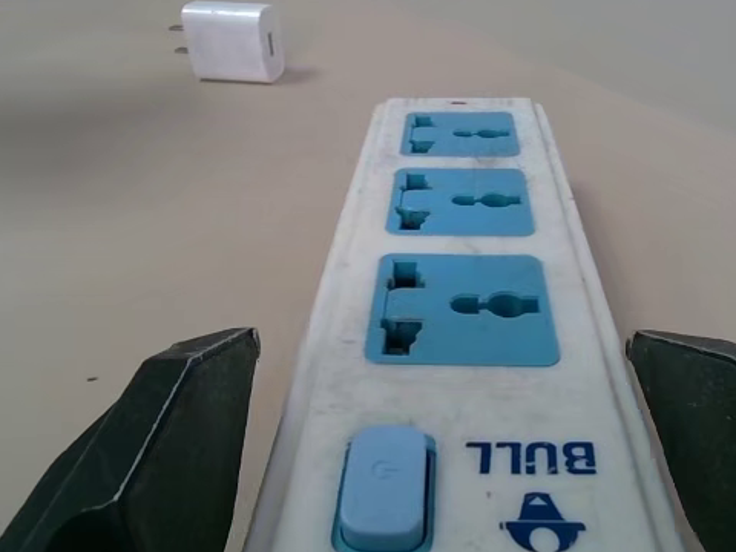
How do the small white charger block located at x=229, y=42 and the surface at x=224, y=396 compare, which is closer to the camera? the surface at x=224, y=396
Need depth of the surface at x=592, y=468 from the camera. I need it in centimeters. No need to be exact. 8 cm
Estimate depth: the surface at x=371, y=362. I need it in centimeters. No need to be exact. 10 cm
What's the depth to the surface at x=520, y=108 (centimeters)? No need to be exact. 18 cm
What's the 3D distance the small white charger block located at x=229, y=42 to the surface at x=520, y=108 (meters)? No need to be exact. 0.17 m
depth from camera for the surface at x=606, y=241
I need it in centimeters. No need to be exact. 18 cm
